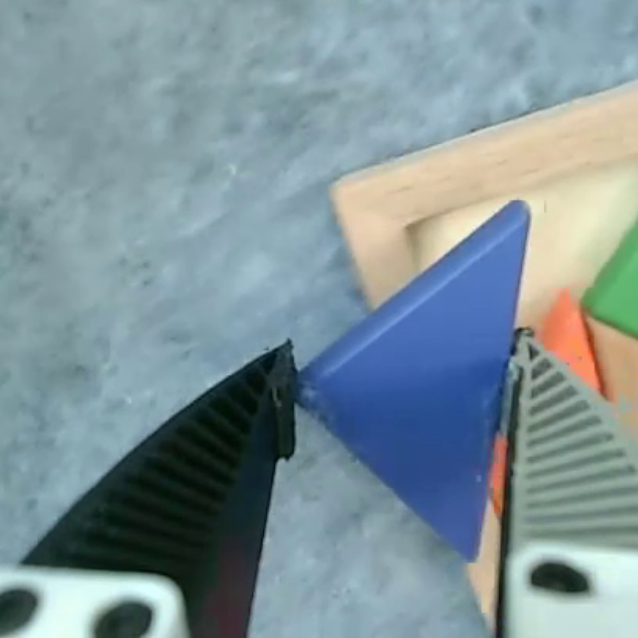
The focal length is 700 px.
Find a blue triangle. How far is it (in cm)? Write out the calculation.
Pixel: (408, 388)
Opposite edges: (323, 353), (502, 382)
Span in pixels = sqrt((502 - 323)^2 + (382 - 353)^2) = 181 px
Physical span: about 3.0 cm
Depth = focal length * physical span / span in pixels = 700 * 3.0 / 181 = 11.6 cm
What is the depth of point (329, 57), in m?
0.120
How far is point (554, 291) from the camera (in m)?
0.131
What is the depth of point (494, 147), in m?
0.115
